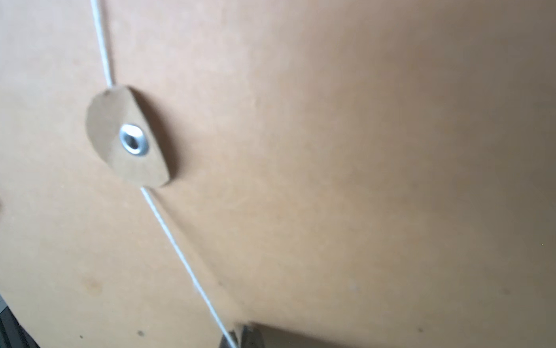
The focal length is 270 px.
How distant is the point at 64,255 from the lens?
0.098 metres

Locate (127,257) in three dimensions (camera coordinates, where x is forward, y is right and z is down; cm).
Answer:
(8.8, -5.5, 2.9)

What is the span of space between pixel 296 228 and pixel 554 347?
6.1 centimetres

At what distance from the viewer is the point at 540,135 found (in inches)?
1.95

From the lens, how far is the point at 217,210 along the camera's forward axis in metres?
0.069

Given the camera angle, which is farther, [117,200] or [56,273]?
[56,273]

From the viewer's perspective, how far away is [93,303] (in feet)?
0.359

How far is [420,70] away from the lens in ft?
0.158

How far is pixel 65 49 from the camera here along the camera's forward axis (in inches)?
2.30

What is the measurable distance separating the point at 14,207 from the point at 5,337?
2.305 feet

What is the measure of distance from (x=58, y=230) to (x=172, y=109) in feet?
0.252

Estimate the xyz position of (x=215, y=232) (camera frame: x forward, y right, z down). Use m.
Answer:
(0.073, -0.018, 0.016)

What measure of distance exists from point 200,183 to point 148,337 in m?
0.092

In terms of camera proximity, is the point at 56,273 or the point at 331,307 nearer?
the point at 331,307

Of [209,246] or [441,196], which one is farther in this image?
[209,246]

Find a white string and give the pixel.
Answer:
(177,250)

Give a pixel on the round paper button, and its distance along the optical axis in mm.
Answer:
[129, 142], 61 mm

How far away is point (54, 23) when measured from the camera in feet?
0.185

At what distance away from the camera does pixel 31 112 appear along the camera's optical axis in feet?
0.228
